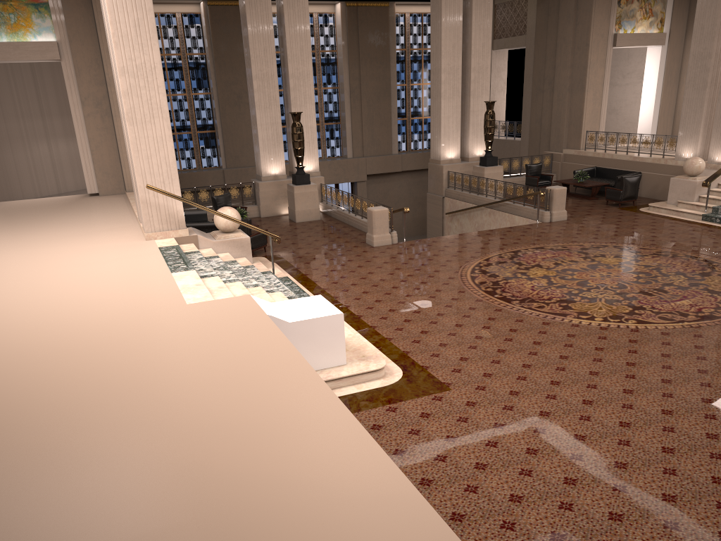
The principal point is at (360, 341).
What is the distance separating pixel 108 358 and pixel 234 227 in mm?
6055

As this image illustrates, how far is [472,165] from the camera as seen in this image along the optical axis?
19.8m

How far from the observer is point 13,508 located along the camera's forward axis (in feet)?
12.4

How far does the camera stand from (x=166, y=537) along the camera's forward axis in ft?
11.4

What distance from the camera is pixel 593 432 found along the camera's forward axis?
20.2 ft

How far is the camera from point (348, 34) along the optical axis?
23.8 m

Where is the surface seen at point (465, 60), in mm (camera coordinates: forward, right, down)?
(19198, 3236, -8708)

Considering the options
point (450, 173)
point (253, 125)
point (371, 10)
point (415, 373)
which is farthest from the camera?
point (371, 10)

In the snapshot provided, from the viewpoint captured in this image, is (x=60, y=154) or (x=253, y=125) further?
(x=60, y=154)

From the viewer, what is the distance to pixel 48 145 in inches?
856

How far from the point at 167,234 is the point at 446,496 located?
7694 mm

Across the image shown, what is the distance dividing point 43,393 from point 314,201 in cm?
1235

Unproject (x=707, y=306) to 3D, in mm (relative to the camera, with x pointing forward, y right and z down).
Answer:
(9420, 5266, -541)

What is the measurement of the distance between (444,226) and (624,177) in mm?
5633

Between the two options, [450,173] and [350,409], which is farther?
[450,173]

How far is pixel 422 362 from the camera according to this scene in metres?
7.91

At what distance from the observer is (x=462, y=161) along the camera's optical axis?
20112mm

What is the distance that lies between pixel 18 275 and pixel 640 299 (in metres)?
9.43

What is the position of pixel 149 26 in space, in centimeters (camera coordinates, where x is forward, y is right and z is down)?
(980, -333, -498)

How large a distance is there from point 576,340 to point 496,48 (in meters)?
19.4

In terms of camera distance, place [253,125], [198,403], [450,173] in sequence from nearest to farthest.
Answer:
[198,403] < [253,125] < [450,173]

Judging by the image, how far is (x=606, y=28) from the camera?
19500 mm

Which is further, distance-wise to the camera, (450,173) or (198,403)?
(450,173)
